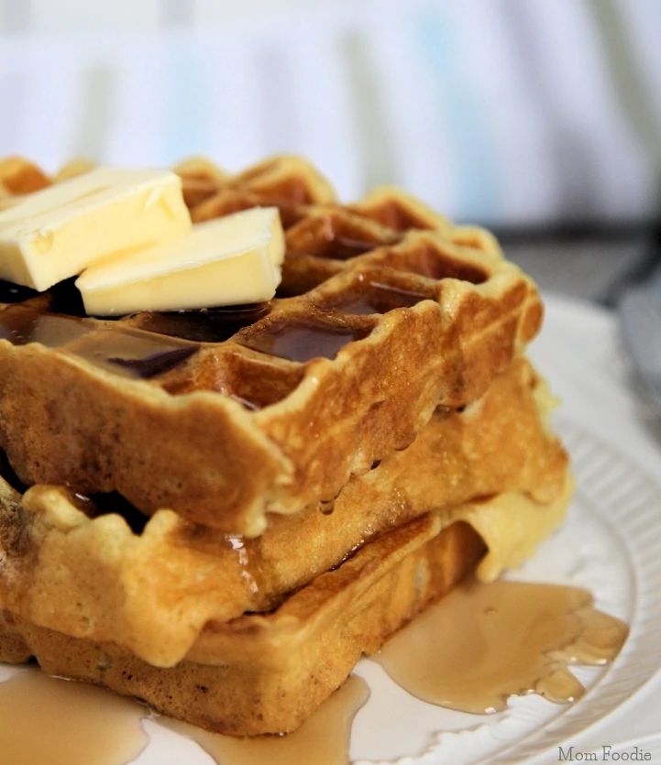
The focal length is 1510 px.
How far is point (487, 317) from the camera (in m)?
0.25
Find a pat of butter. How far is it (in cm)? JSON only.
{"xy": [193, 269], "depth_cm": 23.8}
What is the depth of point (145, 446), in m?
0.21
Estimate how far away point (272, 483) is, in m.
0.21
